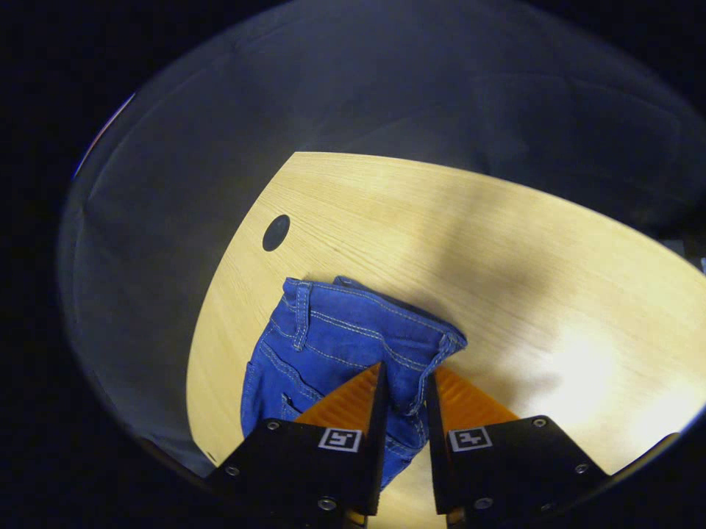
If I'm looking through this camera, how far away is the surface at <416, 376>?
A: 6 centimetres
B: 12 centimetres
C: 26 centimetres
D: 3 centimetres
B
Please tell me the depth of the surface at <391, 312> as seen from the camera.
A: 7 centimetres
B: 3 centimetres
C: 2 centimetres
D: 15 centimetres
D
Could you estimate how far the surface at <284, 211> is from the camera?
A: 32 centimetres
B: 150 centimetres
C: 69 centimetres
A
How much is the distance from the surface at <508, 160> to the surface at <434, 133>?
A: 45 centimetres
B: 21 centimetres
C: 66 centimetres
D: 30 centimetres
B
